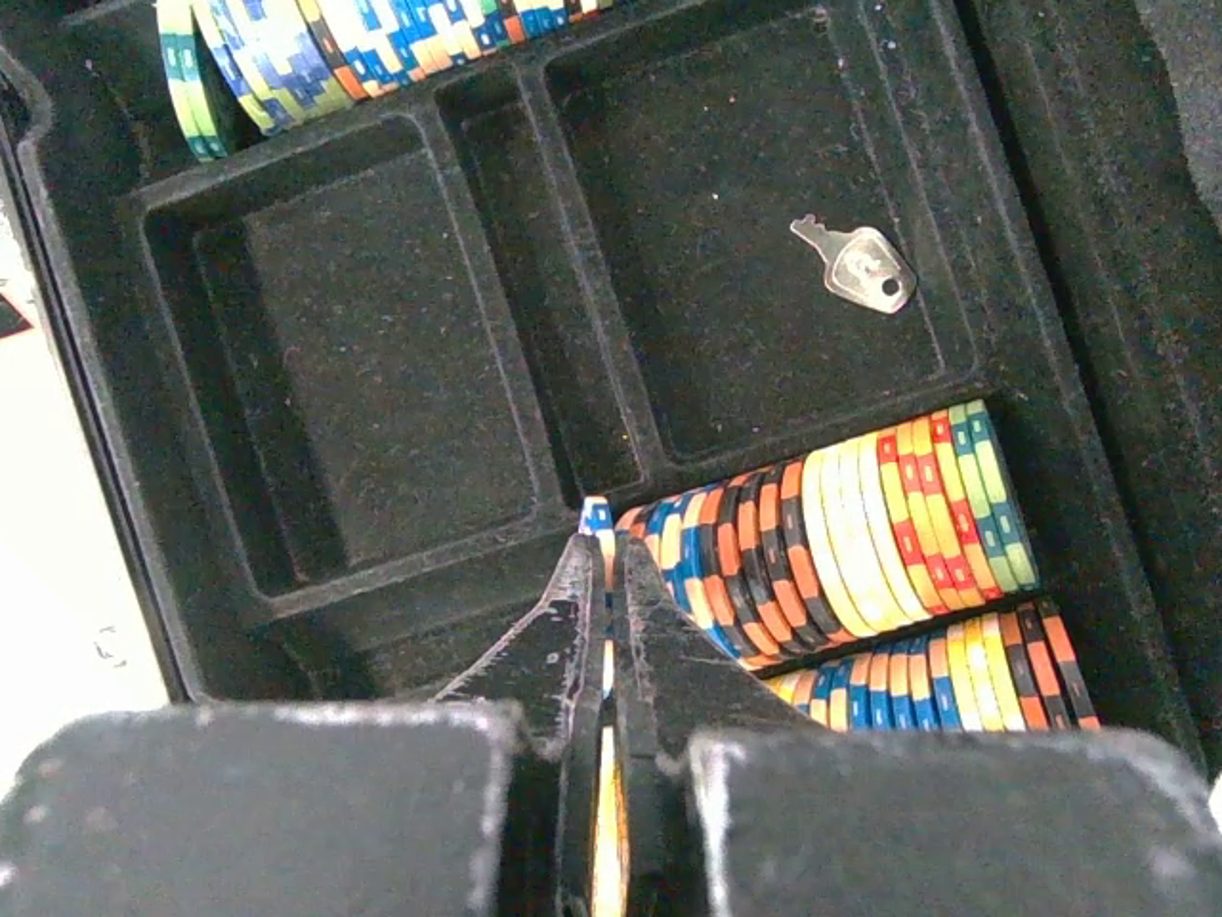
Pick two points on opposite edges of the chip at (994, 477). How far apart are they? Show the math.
Actual size ≈ 3.8 cm
Edge pixels: (971, 401), (1029, 587)
Size in pixels = √((1029 − 971)² + (587 − 401)²) = 195 px
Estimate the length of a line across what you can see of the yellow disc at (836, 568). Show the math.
Actual size ≈ 3.6 cm
Edge pixels: (806, 459), (855, 637)
Size in pixels = √((855 − 806)² + (637 − 459)²) = 185 px
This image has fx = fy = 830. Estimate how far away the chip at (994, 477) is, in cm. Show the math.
Depth = focal length × actual size ÷ size in pixels = 830 × 3.8 ÷ 195 = 16.2 cm
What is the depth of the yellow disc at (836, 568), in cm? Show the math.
Depth = focal length × actual size ÷ size in pixels = 830 × 3.6 ÷ 185 = 16.2 cm
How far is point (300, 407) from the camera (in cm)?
20.3
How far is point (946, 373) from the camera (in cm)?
18.5
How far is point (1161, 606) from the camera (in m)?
0.156
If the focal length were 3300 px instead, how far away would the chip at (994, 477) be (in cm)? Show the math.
Depth = focal length × actual size ÷ size in pixels = 3300 × 3.8 ÷ 195 = 64.3 cm
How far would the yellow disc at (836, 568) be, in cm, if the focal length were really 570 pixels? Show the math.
Depth = focal length × actual size ÷ size in pixels = 570 × 3.6 ÷ 185 = 11.1 cm
